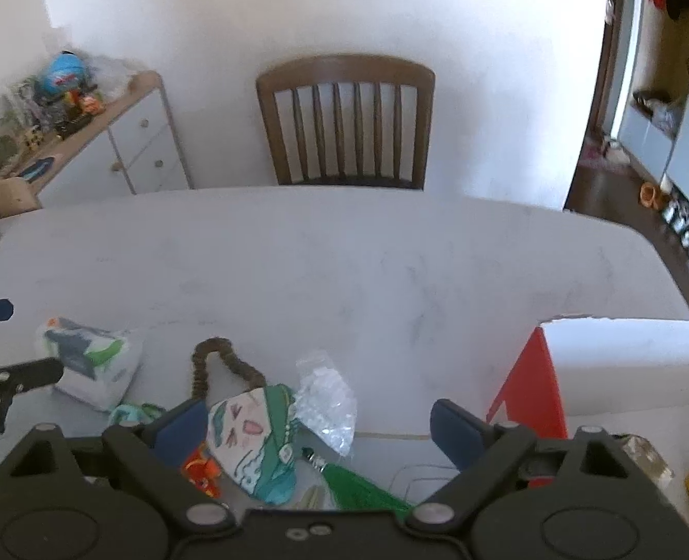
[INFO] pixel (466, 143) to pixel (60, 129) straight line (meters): 1.163
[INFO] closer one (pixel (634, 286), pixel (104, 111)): pixel (634, 286)
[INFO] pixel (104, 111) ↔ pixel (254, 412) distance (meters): 0.992
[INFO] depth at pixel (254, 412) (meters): 0.223
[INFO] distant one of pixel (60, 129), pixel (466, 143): pixel (466, 143)
